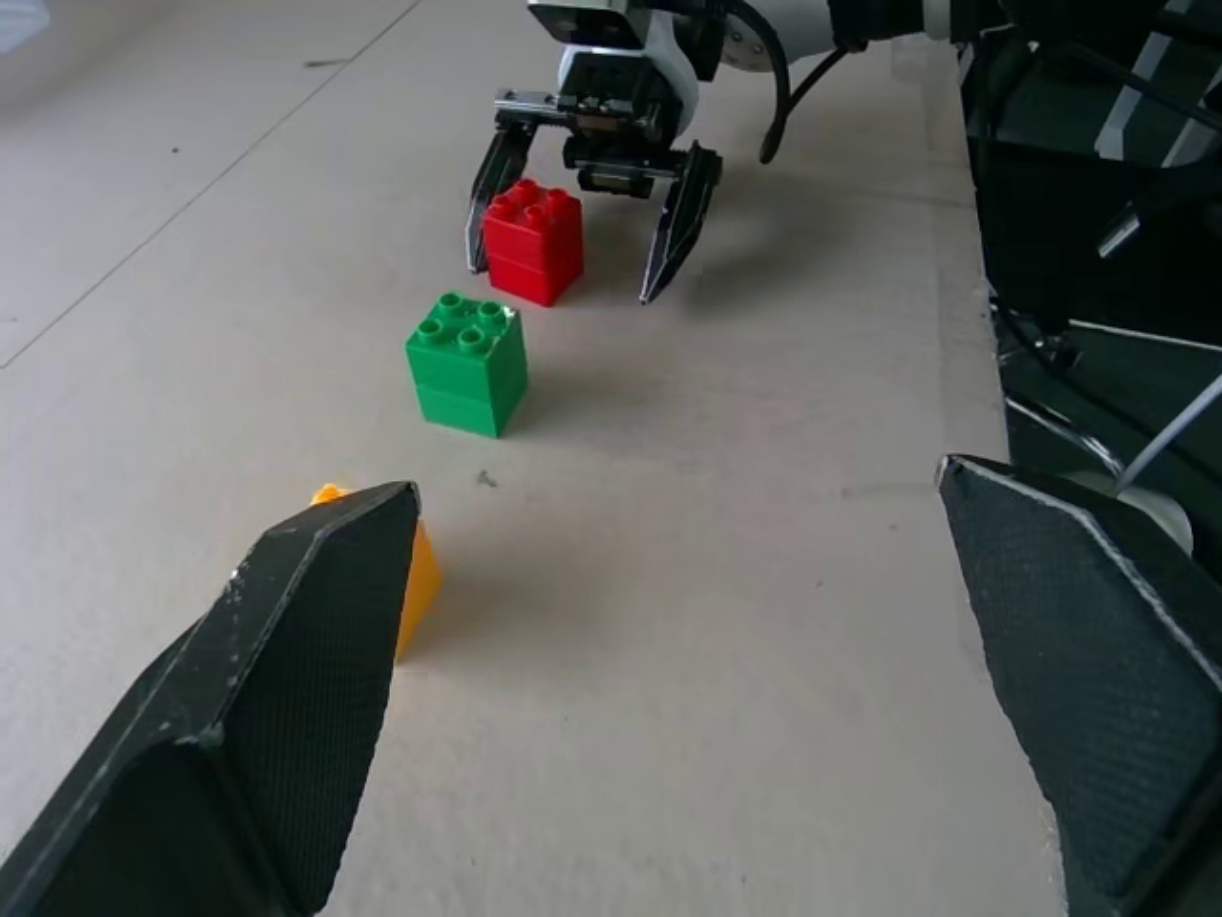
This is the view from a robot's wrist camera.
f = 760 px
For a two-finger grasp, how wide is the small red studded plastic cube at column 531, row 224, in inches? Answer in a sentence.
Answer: For the small red studded plastic cube at column 531, row 224, the width is 1.6 inches.
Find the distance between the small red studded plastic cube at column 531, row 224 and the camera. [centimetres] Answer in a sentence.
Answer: Looking through the camera, the small red studded plastic cube at column 531, row 224 is about 30.0 centimetres away.
